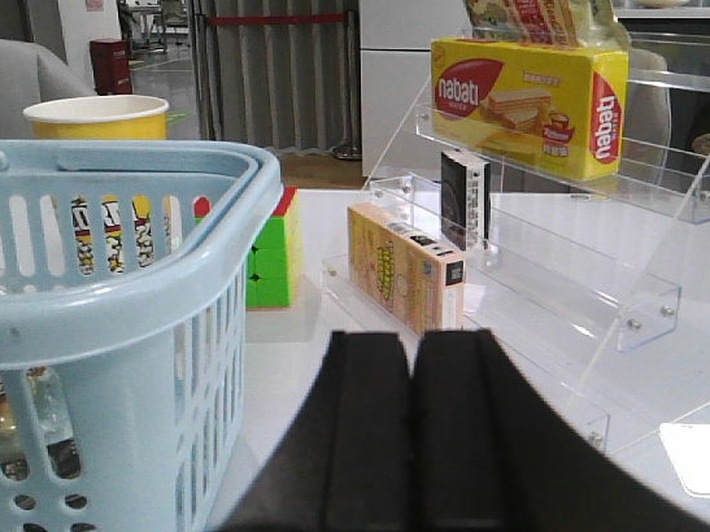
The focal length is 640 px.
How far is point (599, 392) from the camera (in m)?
0.470
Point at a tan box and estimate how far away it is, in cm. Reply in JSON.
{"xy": [410, 271], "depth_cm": 51.3}
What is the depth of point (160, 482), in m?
0.262
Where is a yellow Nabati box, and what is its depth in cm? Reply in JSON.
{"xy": [538, 107], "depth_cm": 48.7}
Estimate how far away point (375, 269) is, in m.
0.567
